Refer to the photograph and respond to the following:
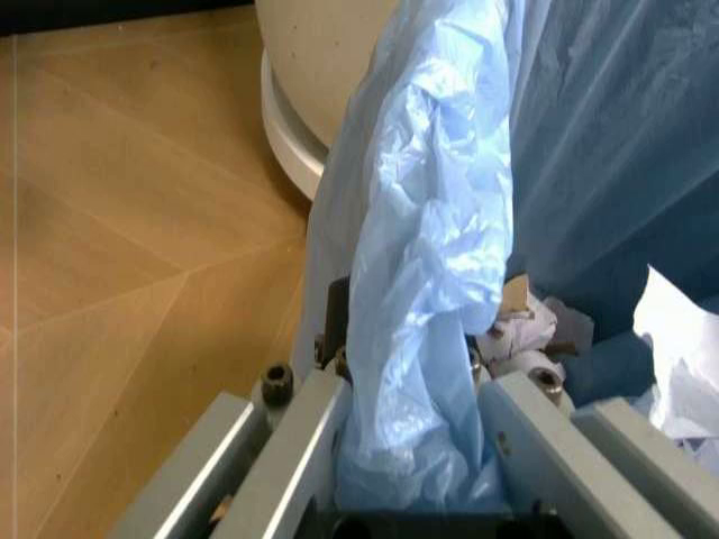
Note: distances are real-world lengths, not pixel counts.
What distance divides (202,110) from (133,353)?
338 millimetres

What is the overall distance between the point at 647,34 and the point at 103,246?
0.592m

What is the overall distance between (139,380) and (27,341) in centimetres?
14.2

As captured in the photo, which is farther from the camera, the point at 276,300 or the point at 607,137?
the point at 276,300

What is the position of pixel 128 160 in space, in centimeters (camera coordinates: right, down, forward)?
(-35.7, -13.0, 56.6)

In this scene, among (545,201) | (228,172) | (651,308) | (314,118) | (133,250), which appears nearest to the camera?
(651,308)

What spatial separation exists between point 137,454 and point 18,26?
0.622 m

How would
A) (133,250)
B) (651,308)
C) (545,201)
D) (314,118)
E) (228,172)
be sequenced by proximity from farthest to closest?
1. (228,172)
2. (133,250)
3. (314,118)
4. (545,201)
5. (651,308)

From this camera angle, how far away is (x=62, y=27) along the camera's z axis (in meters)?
0.653

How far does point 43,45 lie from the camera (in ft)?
2.079

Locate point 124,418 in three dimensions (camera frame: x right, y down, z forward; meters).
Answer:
(-0.271, 0.129, 0.420)

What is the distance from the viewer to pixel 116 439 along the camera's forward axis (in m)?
0.410

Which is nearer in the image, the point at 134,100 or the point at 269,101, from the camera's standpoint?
the point at 269,101

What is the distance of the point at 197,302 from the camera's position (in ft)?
1.609

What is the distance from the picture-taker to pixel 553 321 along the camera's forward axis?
22.1 centimetres

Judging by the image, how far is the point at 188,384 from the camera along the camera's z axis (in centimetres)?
44.5

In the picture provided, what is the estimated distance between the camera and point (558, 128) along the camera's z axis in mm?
183

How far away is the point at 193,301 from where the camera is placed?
491mm

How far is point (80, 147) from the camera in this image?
1.848 feet

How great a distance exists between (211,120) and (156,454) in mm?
411

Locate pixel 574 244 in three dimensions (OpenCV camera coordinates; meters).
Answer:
(0.128, -0.012, 0.213)

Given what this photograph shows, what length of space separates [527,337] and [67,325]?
20.59 inches

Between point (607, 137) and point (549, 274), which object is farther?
point (549, 274)
